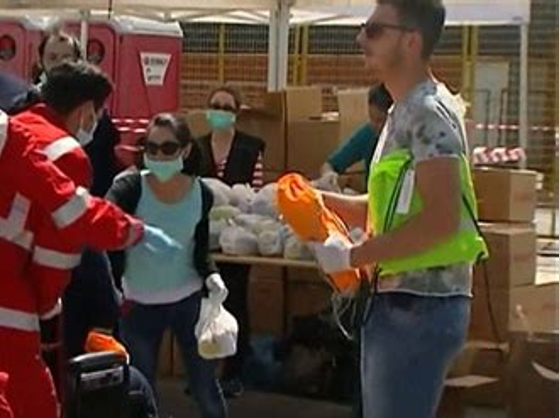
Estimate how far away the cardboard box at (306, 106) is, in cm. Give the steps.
Endpoints: (285, 103), (322, 103)
Actual size ≈ 23.5 cm
Size in pixels = 322 − 285 = 37 px
Focal length ≈ 1790 px
Distance from the camera = focal length × actual size ÷ size in pixels = 1790 × 23.5 ÷ 37 = 1136.9 cm
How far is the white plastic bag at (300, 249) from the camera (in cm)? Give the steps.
Endpoints: (282, 255), (313, 255)
Actual size ≈ 15.8 cm
Size in pixels = 313 − 282 = 31 px
Distance from the camera = focal length × actual size ÷ size in pixels = 1790 × 15.8 ÷ 31 = 912.3 cm
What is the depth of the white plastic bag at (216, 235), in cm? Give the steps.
Endpoints: (218, 220), (217, 250)
Actual size ≈ 16.2 cm
Size in pixels = √((218 − 217)² + (250 − 220)²) = 30 px
Distance from the camera = focal length × actual size ÷ size in pixels = 1790 × 16.2 ÷ 30 = 966.6 cm
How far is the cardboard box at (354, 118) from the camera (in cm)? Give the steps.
Endpoints: (337, 90), (341, 143)
Actual size ≈ 33.6 cm
Size in pixels = √((341 − 337)² + (143 − 90)²) = 53 px
Distance from the camera = focal length × actual size ÷ size in pixels = 1790 × 33.6 ÷ 53 = 1134.8 cm
